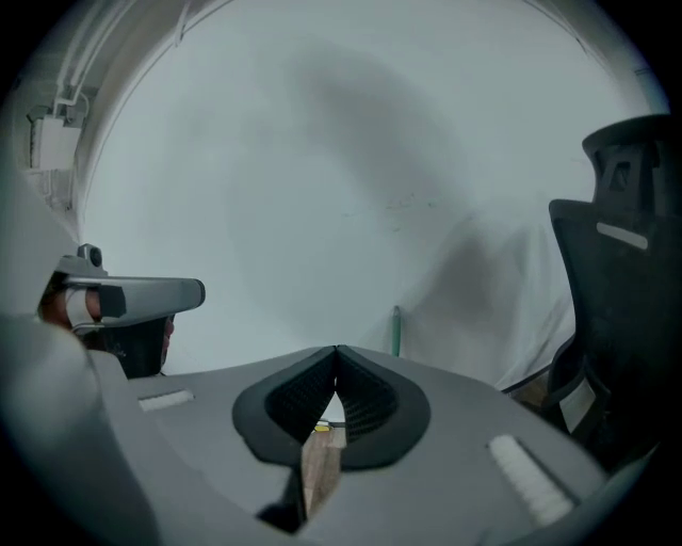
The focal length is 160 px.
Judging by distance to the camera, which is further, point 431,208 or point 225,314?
point 225,314

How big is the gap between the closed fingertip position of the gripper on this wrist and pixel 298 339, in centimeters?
40.3

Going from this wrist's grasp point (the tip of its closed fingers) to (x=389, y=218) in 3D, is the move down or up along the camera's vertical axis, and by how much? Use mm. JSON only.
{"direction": "up", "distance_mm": 171}

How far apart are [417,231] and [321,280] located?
26.9 cm

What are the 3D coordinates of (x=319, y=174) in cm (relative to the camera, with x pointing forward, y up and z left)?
(35.0, 22.3, 4.3)

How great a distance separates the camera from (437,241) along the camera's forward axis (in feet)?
1.17

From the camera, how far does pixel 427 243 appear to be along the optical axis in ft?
1.19

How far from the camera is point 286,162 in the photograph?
0.35 metres

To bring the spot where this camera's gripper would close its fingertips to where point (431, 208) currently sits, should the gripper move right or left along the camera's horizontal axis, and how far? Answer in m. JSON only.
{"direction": "right", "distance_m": 0.230}

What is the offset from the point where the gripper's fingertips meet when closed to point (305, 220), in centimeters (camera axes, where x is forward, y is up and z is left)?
(27.7, 17.2, 7.2)

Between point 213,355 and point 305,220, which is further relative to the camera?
point 213,355

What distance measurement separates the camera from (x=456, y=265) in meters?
0.37

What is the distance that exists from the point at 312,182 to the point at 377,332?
423 millimetres

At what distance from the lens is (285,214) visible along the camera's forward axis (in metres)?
0.39

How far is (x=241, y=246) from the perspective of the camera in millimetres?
420

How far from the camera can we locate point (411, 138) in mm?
304

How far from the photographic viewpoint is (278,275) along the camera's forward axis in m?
0.43

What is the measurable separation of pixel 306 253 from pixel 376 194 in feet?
0.73

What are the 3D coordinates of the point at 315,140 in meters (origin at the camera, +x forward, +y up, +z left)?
(0.333, 0.314, 0.052)

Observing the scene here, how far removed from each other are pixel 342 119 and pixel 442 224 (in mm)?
358

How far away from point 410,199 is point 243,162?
1.485ft

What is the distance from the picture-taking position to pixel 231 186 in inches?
14.89

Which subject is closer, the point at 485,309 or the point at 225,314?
the point at 485,309

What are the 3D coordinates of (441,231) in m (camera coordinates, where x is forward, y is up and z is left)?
(0.350, 0.089, -0.256)

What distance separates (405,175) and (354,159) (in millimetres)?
124
